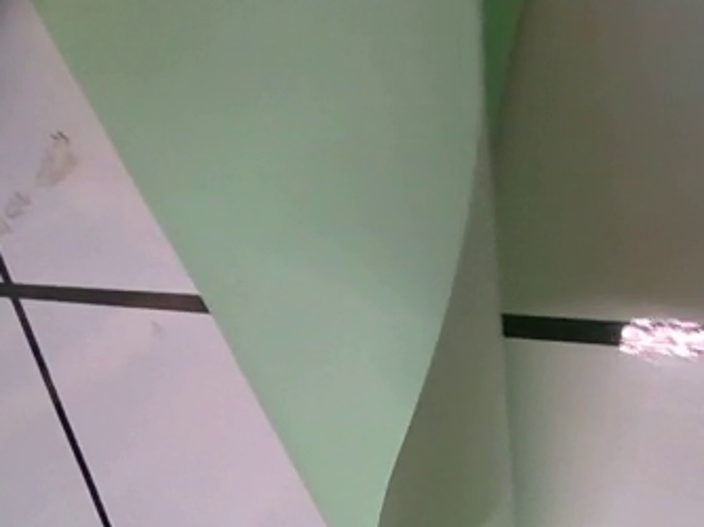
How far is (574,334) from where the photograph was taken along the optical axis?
0.389 ft

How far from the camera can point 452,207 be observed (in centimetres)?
12.1

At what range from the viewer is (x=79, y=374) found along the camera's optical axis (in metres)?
0.196

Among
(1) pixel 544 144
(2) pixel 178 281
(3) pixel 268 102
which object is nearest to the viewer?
(1) pixel 544 144

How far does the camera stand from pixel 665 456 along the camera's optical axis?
118 mm

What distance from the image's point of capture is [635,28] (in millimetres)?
98

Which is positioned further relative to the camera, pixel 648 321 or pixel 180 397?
pixel 180 397

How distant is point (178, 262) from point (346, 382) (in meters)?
0.041

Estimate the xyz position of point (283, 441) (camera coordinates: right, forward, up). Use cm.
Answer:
(-1.4, 16.5, -3.6)

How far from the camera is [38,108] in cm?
16.3

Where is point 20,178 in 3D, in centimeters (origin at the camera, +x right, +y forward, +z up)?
(-7.0, 17.6, 1.8)

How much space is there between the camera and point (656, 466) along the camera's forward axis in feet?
0.393

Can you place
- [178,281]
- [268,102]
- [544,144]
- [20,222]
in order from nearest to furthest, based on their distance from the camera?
1. [544,144]
2. [268,102]
3. [178,281]
4. [20,222]

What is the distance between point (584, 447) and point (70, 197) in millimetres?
110

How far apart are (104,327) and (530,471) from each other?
3.89 inches

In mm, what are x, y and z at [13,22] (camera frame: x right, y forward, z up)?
(-63, 157, 45)

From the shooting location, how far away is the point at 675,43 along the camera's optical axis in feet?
0.315

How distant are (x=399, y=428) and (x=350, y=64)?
0.063 m

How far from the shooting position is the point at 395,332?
0.446ft
